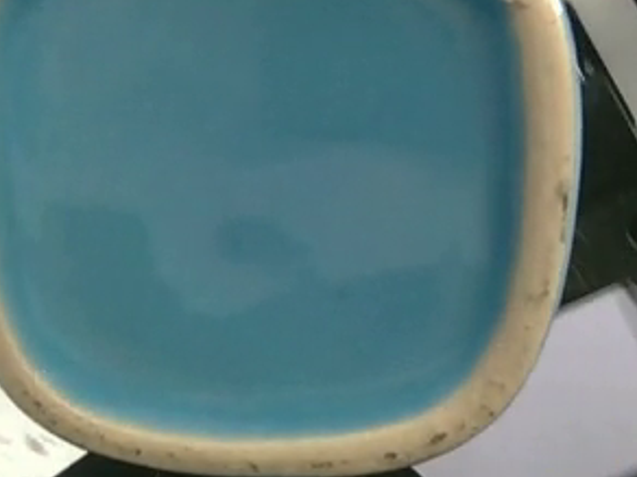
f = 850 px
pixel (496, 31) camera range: 7.1 cm
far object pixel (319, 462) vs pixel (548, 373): pixel (548, 373)
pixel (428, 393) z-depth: 8.0 cm
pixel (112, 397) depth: 8.3 cm
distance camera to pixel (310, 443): 8.1 cm
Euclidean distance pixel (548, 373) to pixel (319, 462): 74.2 cm
